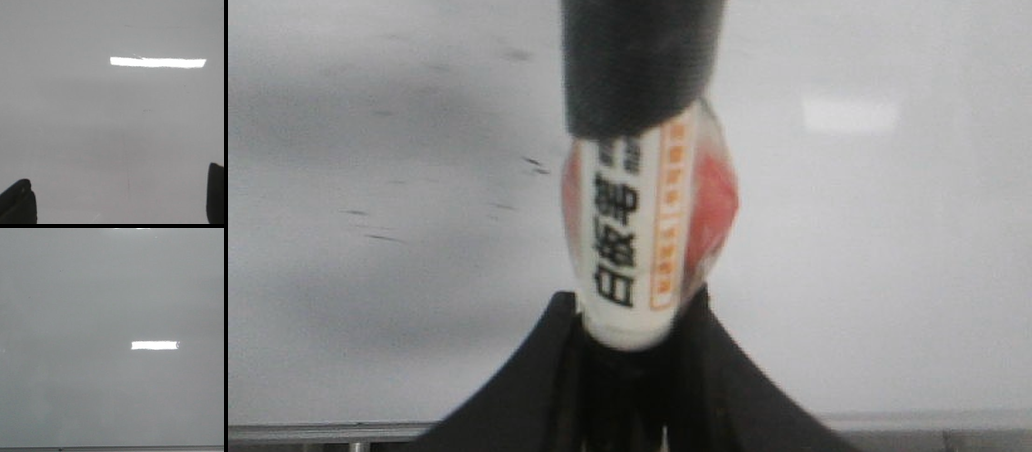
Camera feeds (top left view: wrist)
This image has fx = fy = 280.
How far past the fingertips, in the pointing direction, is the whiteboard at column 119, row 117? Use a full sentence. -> The whiteboard at column 119, row 117 lies ahead of the gripper tips, along the gripper axis, by 224 millimeters.
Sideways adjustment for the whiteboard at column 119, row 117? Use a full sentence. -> Measured sideways from the fingers, the position of the whiteboard at column 119, row 117 is 2 millimeters left.
